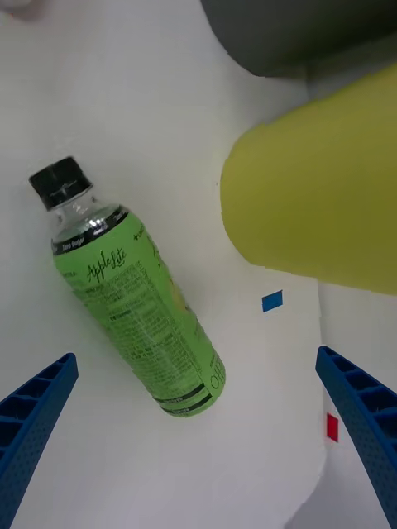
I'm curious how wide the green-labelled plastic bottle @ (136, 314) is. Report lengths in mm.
59 millimetres
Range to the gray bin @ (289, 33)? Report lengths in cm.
26.8 centimetres
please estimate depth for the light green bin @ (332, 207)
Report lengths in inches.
8.8 inches
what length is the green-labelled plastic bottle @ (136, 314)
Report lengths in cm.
20.2 centimetres
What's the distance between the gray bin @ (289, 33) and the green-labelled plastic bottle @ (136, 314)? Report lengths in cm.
26.0 centimetres
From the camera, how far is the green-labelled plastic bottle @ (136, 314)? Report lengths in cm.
20.8 centimetres
